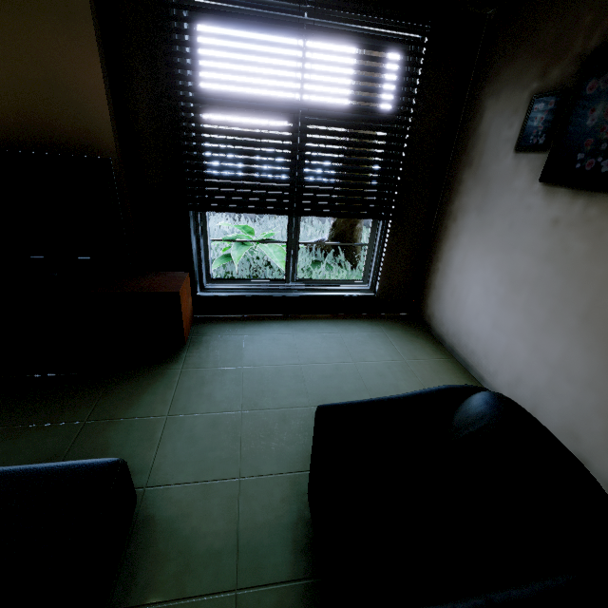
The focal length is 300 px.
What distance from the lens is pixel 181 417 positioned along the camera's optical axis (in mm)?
2074

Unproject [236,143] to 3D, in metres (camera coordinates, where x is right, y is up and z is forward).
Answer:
(-0.58, 1.36, 2.58)

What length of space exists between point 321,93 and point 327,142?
37cm

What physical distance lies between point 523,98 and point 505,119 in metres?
0.17

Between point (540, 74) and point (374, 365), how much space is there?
2442mm

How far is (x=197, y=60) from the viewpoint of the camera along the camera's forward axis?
2.37 metres

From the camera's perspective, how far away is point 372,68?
98.6 inches

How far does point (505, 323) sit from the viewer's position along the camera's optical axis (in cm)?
238

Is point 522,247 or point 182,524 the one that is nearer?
point 182,524

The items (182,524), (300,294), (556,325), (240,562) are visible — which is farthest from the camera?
(300,294)

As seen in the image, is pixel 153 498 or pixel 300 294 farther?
pixel 300 294

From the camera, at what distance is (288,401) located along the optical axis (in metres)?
2.28

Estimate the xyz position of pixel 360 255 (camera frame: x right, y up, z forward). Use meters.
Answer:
(1.22, 1.06, 6.57)

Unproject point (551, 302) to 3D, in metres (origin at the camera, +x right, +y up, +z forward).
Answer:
(1.64, 0.01, 2.02)

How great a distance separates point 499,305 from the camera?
2.44 m

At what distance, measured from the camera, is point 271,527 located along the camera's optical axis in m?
1.51

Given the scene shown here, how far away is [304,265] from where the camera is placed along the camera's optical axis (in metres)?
6.04

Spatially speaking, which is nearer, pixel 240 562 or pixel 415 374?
pixel 240 562

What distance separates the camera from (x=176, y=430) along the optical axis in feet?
6.48

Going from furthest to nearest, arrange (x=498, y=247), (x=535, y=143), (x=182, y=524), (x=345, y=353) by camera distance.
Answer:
(x=345, y=353)
(x=498, y=247)
(x=535, y=143)
(x=182, y=524)

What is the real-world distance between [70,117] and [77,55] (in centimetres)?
41

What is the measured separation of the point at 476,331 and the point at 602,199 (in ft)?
4.21

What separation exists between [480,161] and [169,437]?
3.24 meters
